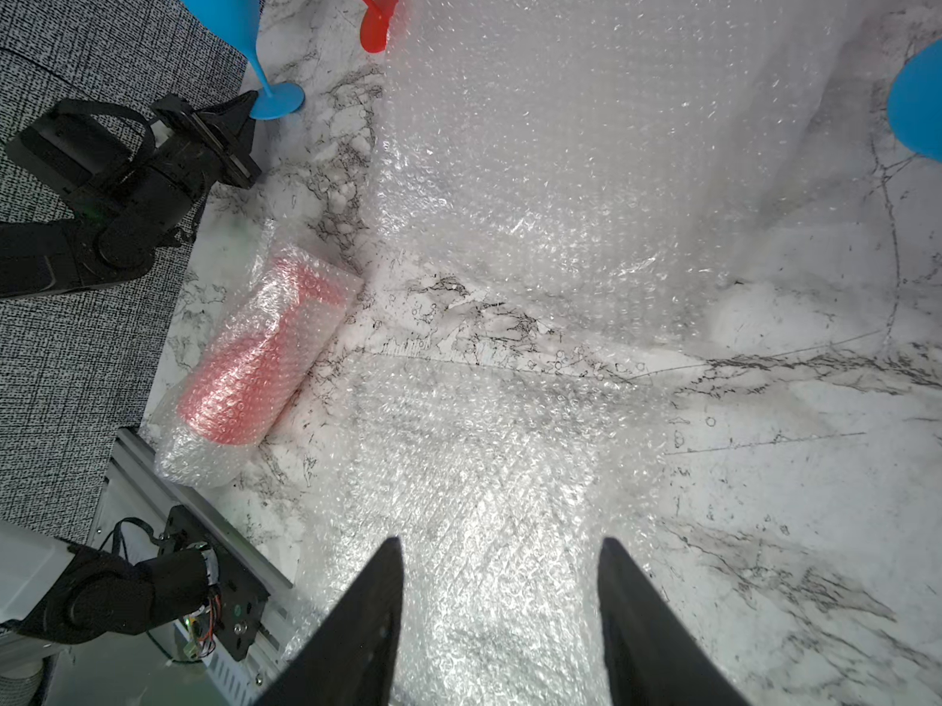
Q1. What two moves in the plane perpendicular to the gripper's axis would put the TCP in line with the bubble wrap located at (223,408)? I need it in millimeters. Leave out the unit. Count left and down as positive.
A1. (272, 143)

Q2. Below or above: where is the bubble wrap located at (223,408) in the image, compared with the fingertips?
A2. above

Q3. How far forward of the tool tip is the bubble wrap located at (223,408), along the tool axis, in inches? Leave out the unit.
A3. 10.0

